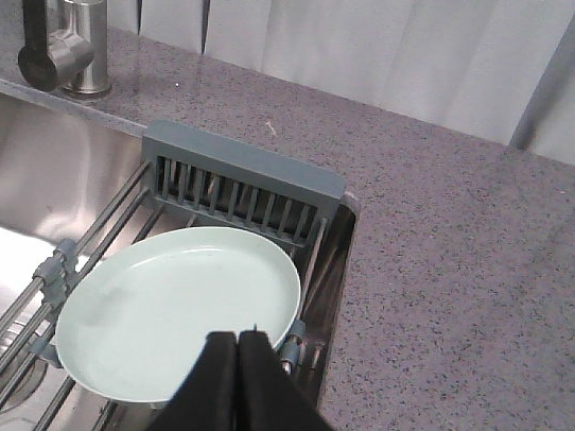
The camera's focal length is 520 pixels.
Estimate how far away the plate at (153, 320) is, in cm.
38.2
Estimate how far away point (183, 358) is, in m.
0.38
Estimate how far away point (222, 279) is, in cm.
43.4
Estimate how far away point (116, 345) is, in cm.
39.3
